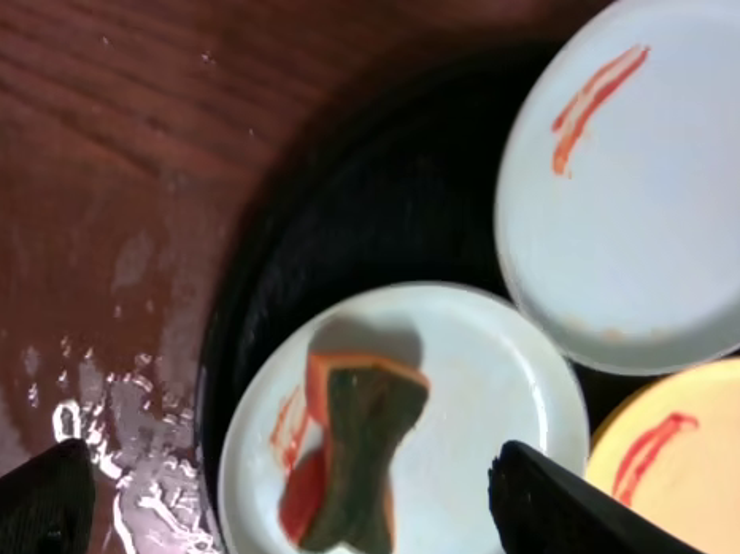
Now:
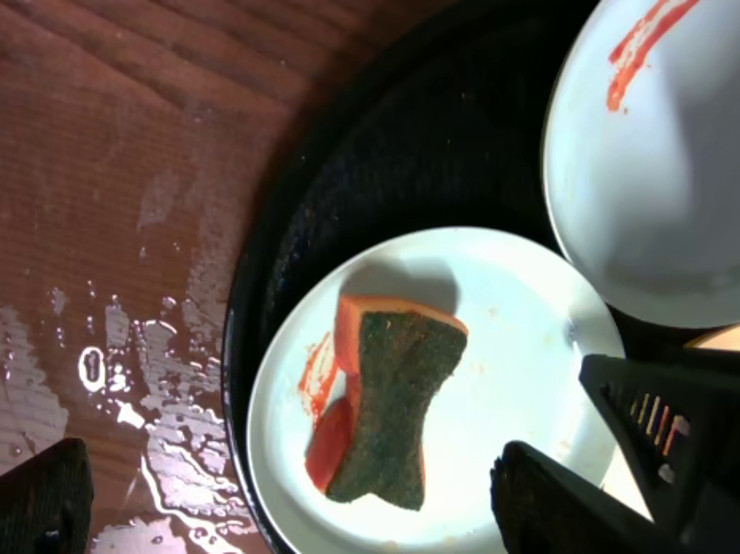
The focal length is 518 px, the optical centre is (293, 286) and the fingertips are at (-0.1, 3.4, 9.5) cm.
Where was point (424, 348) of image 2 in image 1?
[389, 402]
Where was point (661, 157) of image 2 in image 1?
[601, 220]
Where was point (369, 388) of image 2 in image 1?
[338, 441]
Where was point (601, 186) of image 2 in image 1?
[549, 244]
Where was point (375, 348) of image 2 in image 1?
[342, 403]
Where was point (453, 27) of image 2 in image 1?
[407, 101]
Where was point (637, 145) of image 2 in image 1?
[580, 207]
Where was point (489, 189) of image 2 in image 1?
[449, 248]
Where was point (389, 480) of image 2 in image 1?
[359, 532]
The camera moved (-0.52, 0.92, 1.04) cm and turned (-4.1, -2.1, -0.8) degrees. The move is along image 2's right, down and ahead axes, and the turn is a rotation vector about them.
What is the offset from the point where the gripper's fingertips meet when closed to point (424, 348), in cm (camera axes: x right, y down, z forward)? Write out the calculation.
Same point in image 1: (389, 402)
Lens distortion: small
With the camera's turn undone = (389, 402) rotated by (4.1, 2.1, 0.8) degrees = (406, 366)
Disparity in x = 406 - 424 = -18 px
Pixels from centre = 406 - 293 = 113 px
Depth = (focal length * move right - pixels from centre * move ahead) / disparity = (518 * (-0.52) - 113 * 1.04) / (-18) = (-269.36 - 117.52) / (-18) = -386.88 / (-18) = 21.5 cm
Right of the camera = (x - centre x) * depth / focal length = (424 - 293) * 21.5 / 518 = 5.4 cm
Down from the camera = (y - centre y) * depth / focal length = (348 - 286) * 21.5 / 518 = 2.6 cm
From the fingertips = (right, down, depth) - fingertips = (5.4, 2.6, 21.5) - (-0.1, 3.4, 9.5) = (5.5, -0.8, 12.0) cm
Between the fingers? no
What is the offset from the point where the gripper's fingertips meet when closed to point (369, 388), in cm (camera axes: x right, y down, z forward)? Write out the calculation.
Same point in image 1: (338, 441)
Lens distortion: small
With the camera's turn undone = (338, 441) rotated by (4.1, 2.1, 0.8) degrees = (354, 403)
Disparity in x = 354 - 369 = -15 px
Pixels from centre = 354 - 293 = 61 px
Depth = (focal length * move right - pixels from centre * move ahead) / disparity = (518 * (-0.52) - 61 * 1.04) / (-15) = (-269.36 - 63.44) / (-15) = -332.8 / (-15) = 22.2 cm
Right of the camera = (x - centre x) * depth / focal length = (369 - 293) * 22.2 / 518 = 3.3 cm
Down from the camera = (y - centre y) * depth / focal length = (388 - 286) * 22.2 / 518 = 4.4 cm
From the fingertips = (right, down, depth) - fingertips = (3.3, 4.4, 22.2) - (-0.1, 3.4, 9.5) = (3.4, 1.0, 12.7) cm
Between the fingers? no
